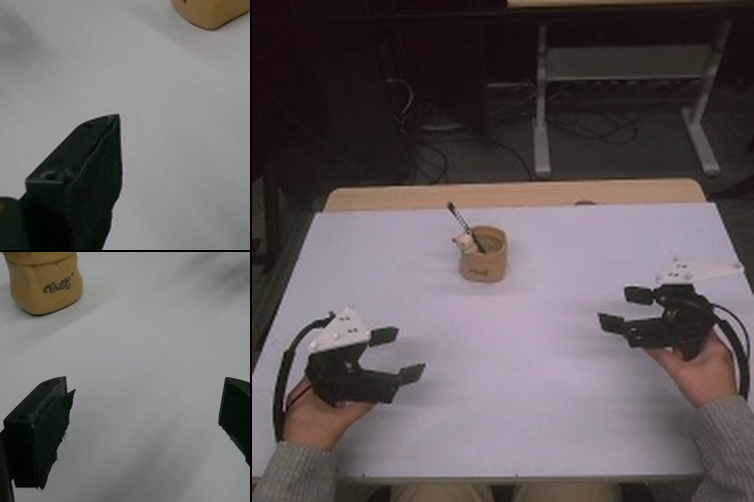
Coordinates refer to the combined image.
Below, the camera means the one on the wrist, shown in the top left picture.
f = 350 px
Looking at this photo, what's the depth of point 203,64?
About 274 mm
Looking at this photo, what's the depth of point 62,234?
About 73 mm
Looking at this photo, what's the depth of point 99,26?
About 362 mm
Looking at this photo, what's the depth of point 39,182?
About 71 mm
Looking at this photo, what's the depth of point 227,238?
About 179 mm
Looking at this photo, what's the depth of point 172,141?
About 234 mm
